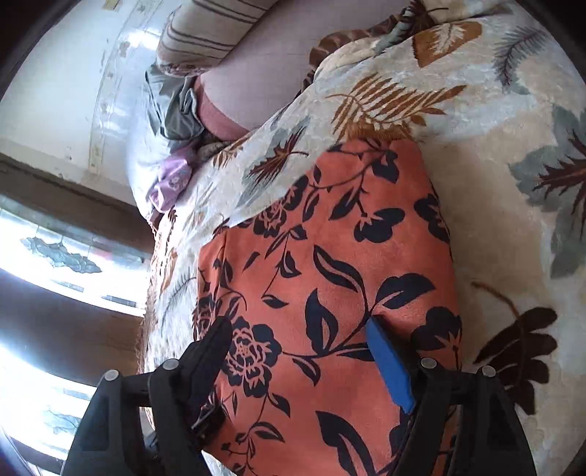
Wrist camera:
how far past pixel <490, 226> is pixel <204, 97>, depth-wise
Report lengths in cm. 29.7
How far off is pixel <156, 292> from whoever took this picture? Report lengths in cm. 60.1
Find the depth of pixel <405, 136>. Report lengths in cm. 15.5
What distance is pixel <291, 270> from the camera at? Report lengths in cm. 15.0
